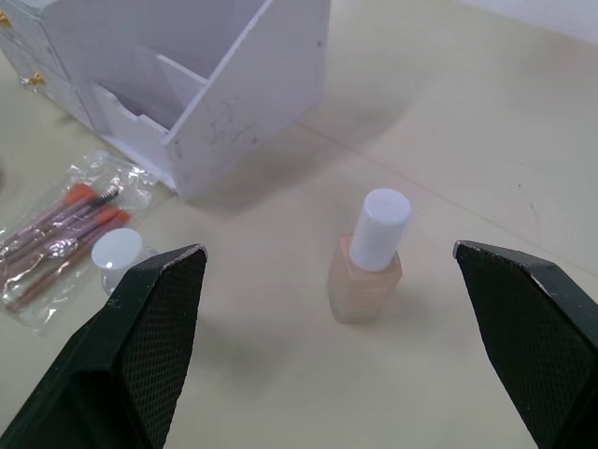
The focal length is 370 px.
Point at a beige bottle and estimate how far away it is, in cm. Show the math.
Location: (366, 273)
Opposite edges: (336, 248), (399, 264)
Size in pixels = √((399 − 336)² + (264 − 248)²) = 65 px
Actual size ≈ 3.7 cm
Distance from the camera = focal length × actual size / size in pixels = 370 × 3.7 / 65 = 21.1 cm
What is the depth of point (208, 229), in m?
0.294
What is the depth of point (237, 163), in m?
0.338
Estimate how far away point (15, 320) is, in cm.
24.3
